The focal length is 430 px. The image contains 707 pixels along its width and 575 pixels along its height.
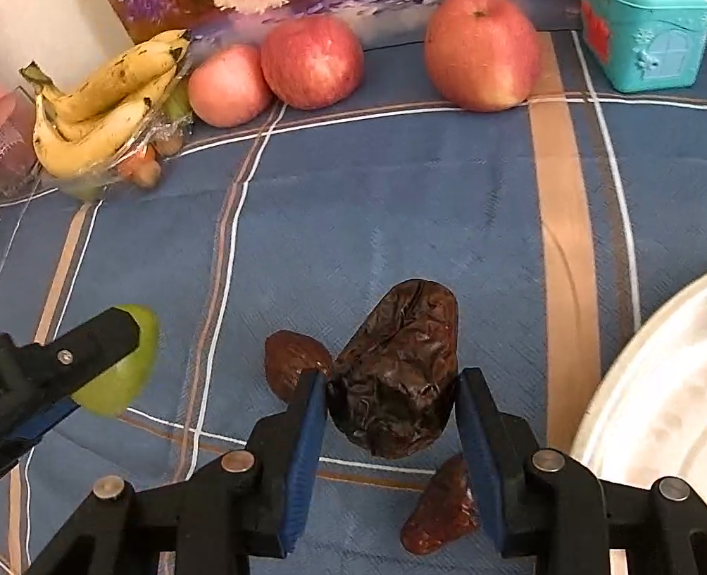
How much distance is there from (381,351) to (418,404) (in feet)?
0.061

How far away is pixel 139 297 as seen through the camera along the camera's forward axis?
295 mm

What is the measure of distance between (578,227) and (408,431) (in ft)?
0.477

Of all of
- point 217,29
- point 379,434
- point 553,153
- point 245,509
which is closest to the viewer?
point 245,509

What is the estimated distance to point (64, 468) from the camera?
26.2cm

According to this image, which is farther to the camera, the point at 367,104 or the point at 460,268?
the point at 367,104

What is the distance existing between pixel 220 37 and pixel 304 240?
0.227 meters

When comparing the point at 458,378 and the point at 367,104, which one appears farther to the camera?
the point at 367,104

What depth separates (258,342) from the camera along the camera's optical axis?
24.2 centimetres

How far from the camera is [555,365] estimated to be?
7.02 inches

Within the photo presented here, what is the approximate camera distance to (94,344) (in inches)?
5.16

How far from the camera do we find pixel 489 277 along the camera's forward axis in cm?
20.4

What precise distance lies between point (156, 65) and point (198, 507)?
12.73 inches

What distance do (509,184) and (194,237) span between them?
0.699 ft

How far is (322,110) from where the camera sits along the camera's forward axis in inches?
11.87

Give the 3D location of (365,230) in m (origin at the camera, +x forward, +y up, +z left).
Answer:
(0.242, 0.032, -0.007)

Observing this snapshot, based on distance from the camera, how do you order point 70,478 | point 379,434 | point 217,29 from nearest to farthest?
point 379,434, point 70,478, point 217,29

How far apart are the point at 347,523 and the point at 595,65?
1.054 ft

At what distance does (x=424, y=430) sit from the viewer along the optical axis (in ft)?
0.365

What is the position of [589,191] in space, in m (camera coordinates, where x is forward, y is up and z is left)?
(0.199, 0.050, -0.123)

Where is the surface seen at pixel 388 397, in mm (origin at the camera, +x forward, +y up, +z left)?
(111, -29, -9)

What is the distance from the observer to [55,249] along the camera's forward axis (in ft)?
1.243

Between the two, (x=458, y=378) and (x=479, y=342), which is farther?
(x=479, y=342)
